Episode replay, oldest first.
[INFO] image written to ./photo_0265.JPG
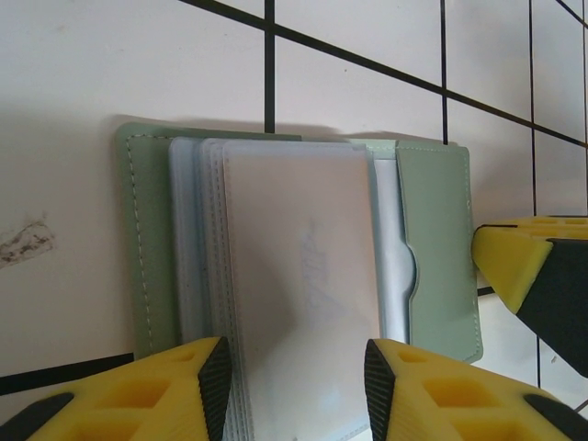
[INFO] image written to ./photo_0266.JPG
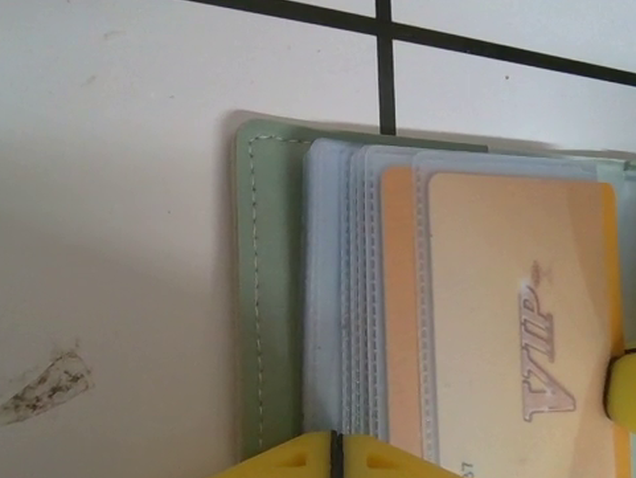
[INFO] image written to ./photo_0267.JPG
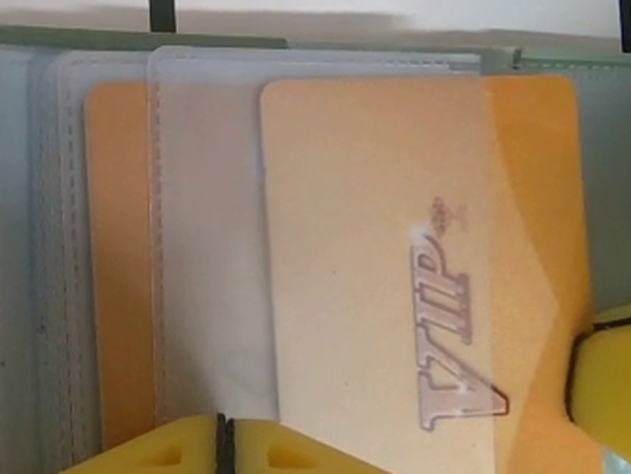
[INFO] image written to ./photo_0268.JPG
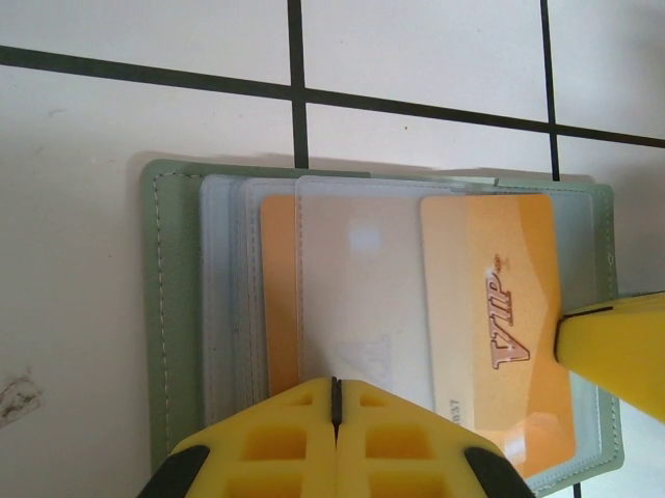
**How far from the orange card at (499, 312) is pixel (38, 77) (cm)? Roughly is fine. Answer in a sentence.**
They're about 13 cm apart.

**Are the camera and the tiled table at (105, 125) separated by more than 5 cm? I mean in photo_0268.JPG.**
Yes

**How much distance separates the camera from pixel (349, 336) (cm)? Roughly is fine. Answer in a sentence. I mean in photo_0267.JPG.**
I'd estimate 10 cm.

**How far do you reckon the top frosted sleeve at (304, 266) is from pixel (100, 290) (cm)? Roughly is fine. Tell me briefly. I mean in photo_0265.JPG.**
Roughly 5 cm.

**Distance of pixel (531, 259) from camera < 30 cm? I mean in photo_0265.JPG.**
Yes

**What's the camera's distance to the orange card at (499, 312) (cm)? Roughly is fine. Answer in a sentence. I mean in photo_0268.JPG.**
It's roughly 12 cm from the lens.

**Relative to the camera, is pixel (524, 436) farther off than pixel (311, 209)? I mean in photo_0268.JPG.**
Yes

